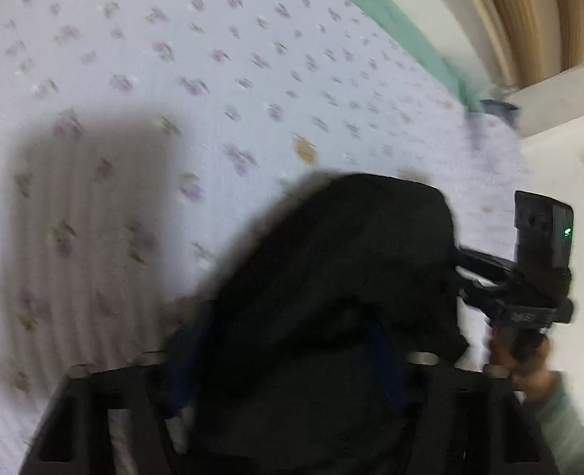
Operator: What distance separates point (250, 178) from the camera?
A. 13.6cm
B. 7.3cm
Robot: A. 13.6cm
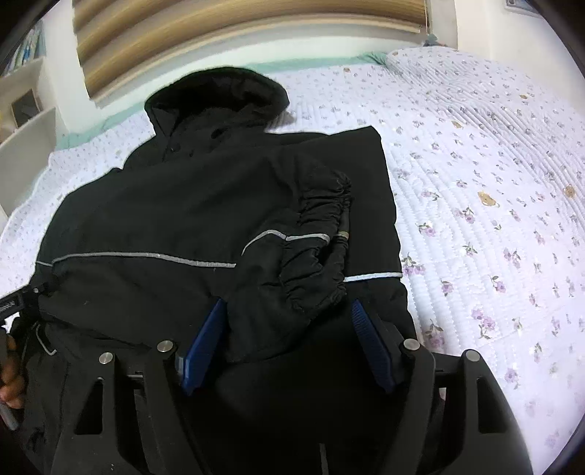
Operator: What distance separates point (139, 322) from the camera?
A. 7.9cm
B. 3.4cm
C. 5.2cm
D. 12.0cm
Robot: D. 12.0cm
